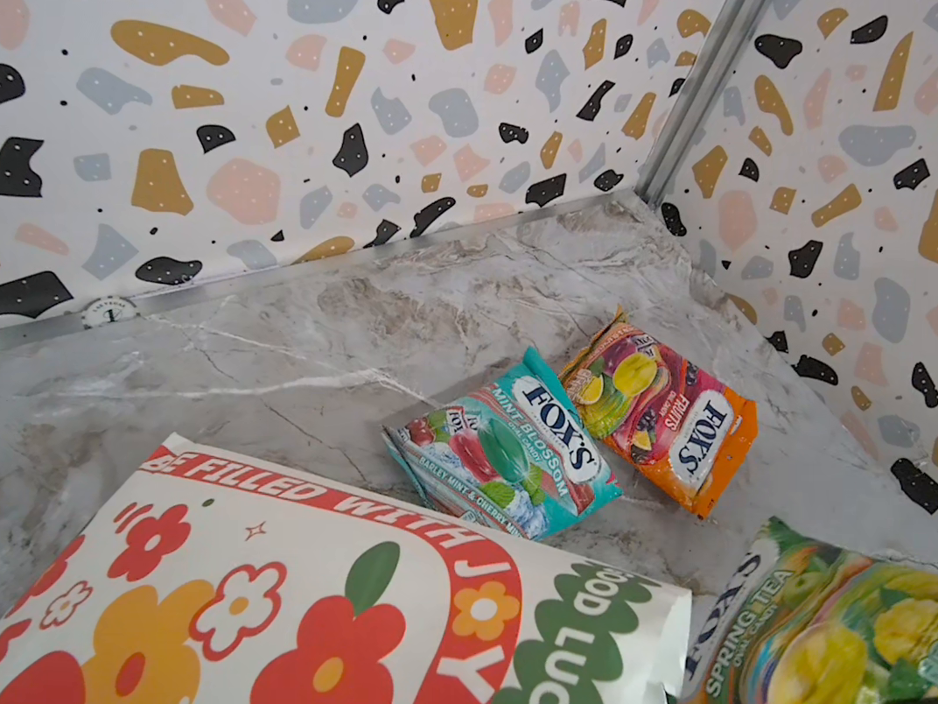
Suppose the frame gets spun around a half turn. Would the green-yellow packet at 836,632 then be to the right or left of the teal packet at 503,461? Left
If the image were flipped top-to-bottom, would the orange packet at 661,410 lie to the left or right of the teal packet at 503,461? Right
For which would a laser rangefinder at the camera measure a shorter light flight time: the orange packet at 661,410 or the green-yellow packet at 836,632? The green-yellow packet
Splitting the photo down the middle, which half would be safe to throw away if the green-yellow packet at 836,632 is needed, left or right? Left
